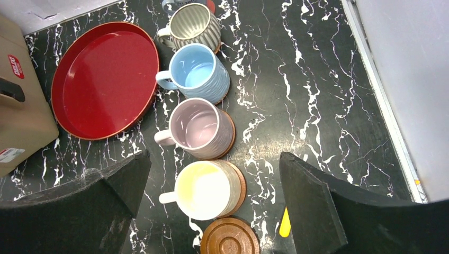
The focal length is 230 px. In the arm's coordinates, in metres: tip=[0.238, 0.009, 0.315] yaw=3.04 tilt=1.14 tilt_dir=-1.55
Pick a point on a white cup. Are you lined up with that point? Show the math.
White cup: at (206, 193)
Where the gripper would land, going straight down: (261, 177)
Gap right in the image ≈ -0.086 m
Gap up in the image ≈ -0.028 m
Image right, in the arm's axes = (cos(yaw), sin(yaw)) = (cos(3.04), sin(3.04)) = (-0.995, 0.101)
Image up, in the arm's axes = (-sin(yaw), cos(yaw)) = (-0.101, -0.995)
Move = gap right × image right + gap up × image up = -0.086 × (-0.995, 0.101) + (-0.028) × (-0.101, -0.995) = (0.088, 0.019) m
Goal = tip + move = (0.238, 0.009) + (0.088, 0.019) = (0.326, 0.028) m
Length of the move = √(0.088² + 0.019²) = 0.090 m
Lined up (within 0.02 m)? 0.090 ≥ 0.02, so no
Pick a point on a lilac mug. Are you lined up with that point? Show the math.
Lilac mug: at (201, 127)
Where the gripper would land, going straight down: (261, 177)
Gap right in the image ≈ -0.112 m
Gap up in the image ≈ 0.100 m
Image right, in the arm's axes = (cos(yaw), sin(yaw)) = (cos(3.04), sin(3.04)) = (-0.995, 0.101)
Image up, in the arm's axes = (-sin(yaw), cos(yaw)) = (-0.101, -0.995)
Move = gap right × image right + gap up × image up = -0.112 × (-0.995, 0.101) + 0.100 × (-0.101, -0.995) = (0.101, -0.111) m
Goal = tip + move = (0.238, 0.009) + (0.101, -0.111) = (0.339, -0.102) m
Length of the move = √(0.101² + (-0.111)²) = 0.150 m
Lined up (within 0.02 m)? 0.150 ≥ 0.02, so no
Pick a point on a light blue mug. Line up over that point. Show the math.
Light blue mug: at (197, 72)
Where the gripper would land, going straight down: (261, 177)
Gap right in the image ≈ -0.116 m
Gap up in the image ≈ 0.211 m
Image right, in the arm's axes = (cos(yaw), sin(yaw)) = (cos(3.04), sin(3.04)) = (-0.995, 0.101)
Image up, in the arm's axes = (-sin(yaw), cos(yaw)) = (-0.101, -0.995)
Move = gap right × image right + gap up × image up = -0.116 × (-0.995, 0.101) + 0.211 × (-0.101, -0.995) = (0.094, -0.222) m
Goal = tip + move = (0.238, 0.009) + (0.094, -0.222) = (0.332, -0.213) m
Length of the move = √(0.094² + (-0.222)²) = 0.241 m
Lined up before the move (within 0.02 m)? 0.241 ≥ 0.02, so no
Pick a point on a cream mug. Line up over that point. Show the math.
Cream mug: at (192, 27)
Where the gripper would land, going straight down: (261, 177)
Gap right in the image ≈ -0.120 m
Gap up in the image ≈ 0.304 m
Image right, in the arm's axes = (cos(yaw), sin(yaw)) = (cos(3.04), sin(3.04)) = (-0.995, 0.101)
Image up, in the arm's axes = (-sin(yaw), cos(yaw)) = (-0.101, -0.995)
Move = gap right × image right + gap up × image up = -0.120 × (-0.995, 0.101) + 0.304 × (-0.101, -0.995) = (0.089, -0.315) m
Goal = tip + move = (0.238, 0.009) + (0.089, -0.315) = (0.327, -0.306) m
Length of the move = √(0.089² + (-0.315)²) = 0.327 m
Lined up before the move (within 0.02 m)? 0.327 ≥ 0.02, so no
